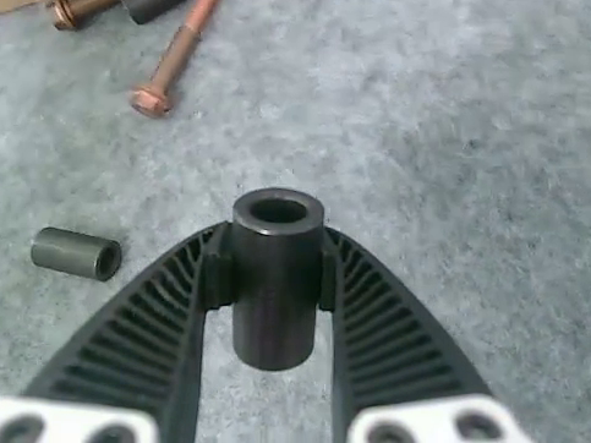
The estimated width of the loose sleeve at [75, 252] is 18 millimetres.
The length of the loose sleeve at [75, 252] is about 40 millimetres.
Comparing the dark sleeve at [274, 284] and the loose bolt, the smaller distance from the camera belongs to the dark sleeve.
